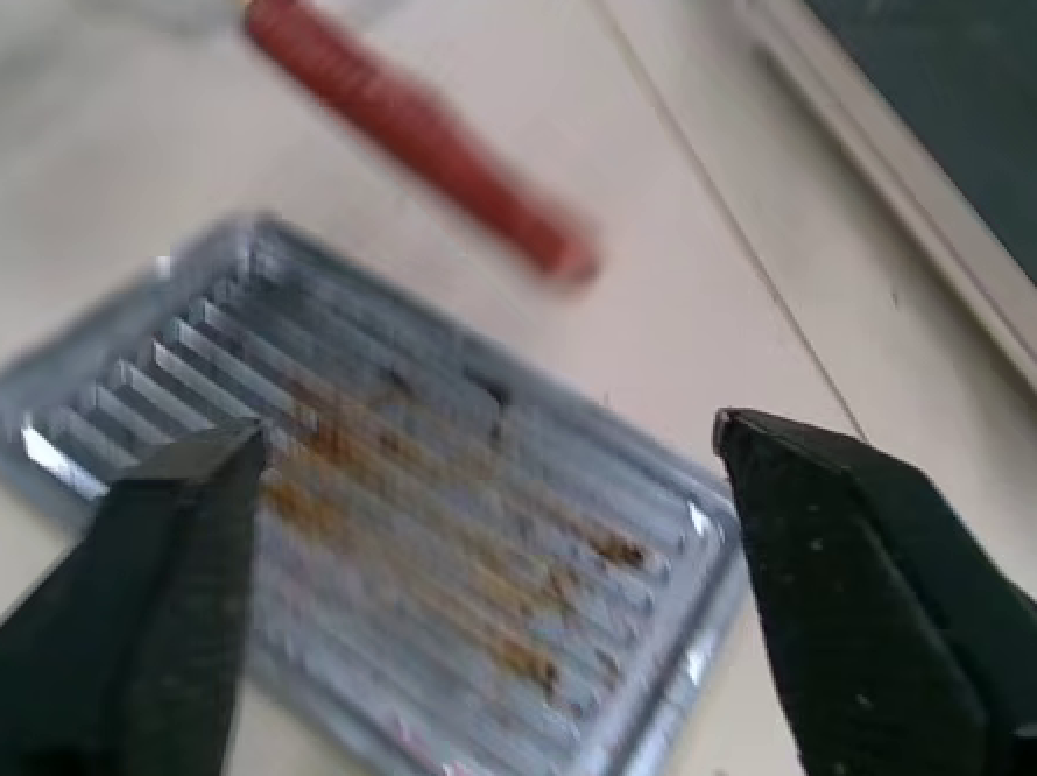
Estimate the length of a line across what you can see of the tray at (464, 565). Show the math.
Physical span: about 22.4 cm
Edges: (105, 303), (680, 724)
Span in the image = sqrt((680 - 105)^2 + (724 - 303)^2) = 713 px
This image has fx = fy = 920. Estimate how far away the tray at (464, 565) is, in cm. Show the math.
Depth = focal length * physical span / span in the image = 920 * 22.4 / 713 = 28.9 cm
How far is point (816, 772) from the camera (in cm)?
8.1
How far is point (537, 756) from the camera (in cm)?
24.6
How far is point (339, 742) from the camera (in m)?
0.24
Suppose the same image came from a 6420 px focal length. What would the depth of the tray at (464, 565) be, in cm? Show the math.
Depth = focal length * physical span / span in the image = 6420 * 22.4 / 713 = 201.7 cm
